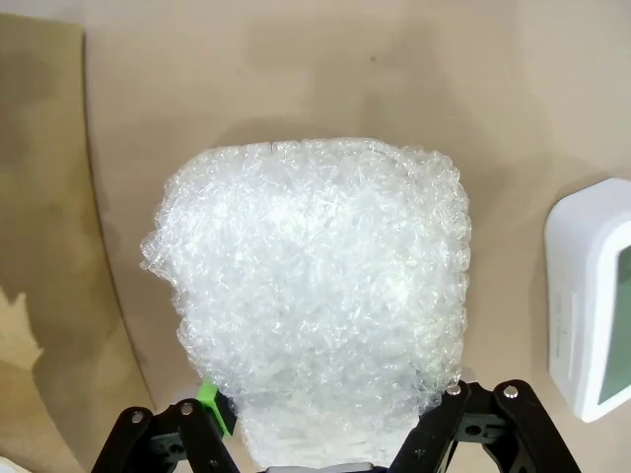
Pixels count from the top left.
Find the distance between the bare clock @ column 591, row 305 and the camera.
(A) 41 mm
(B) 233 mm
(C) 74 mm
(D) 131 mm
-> D
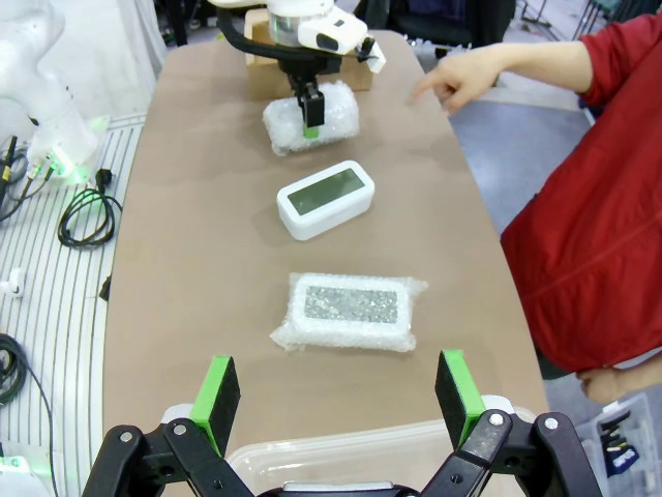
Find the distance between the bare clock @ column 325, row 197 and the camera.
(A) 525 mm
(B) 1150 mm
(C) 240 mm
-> A
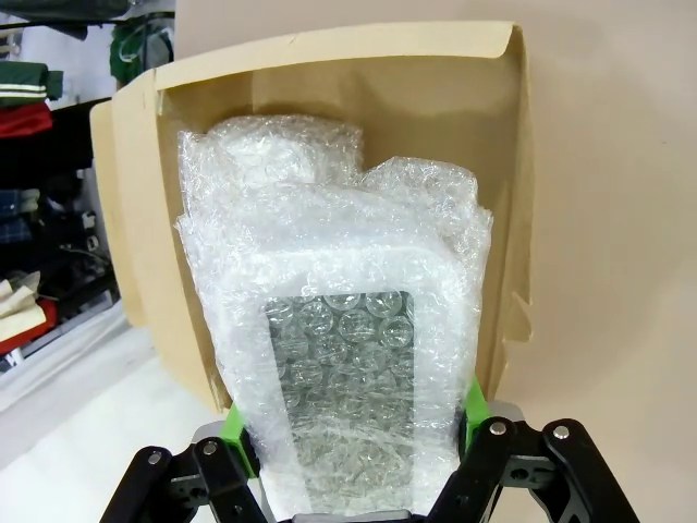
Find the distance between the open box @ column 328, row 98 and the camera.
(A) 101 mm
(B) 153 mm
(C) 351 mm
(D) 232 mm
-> D
